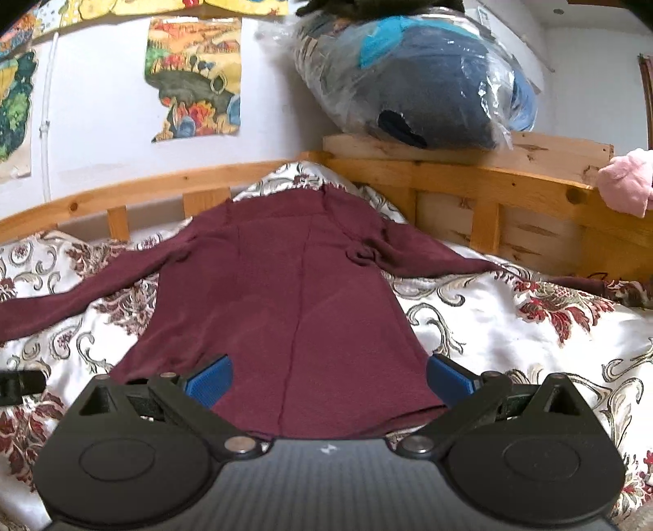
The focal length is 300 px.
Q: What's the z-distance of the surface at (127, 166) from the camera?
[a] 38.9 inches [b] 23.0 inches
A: b
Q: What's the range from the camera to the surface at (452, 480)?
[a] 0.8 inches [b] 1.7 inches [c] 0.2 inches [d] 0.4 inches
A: b
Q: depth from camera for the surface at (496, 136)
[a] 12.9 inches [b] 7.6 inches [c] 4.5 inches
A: a
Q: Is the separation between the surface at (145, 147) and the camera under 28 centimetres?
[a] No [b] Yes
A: a
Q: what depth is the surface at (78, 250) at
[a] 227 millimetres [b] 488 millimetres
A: b
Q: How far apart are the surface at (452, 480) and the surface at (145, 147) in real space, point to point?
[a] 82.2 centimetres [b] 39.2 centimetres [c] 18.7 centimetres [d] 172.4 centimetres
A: a
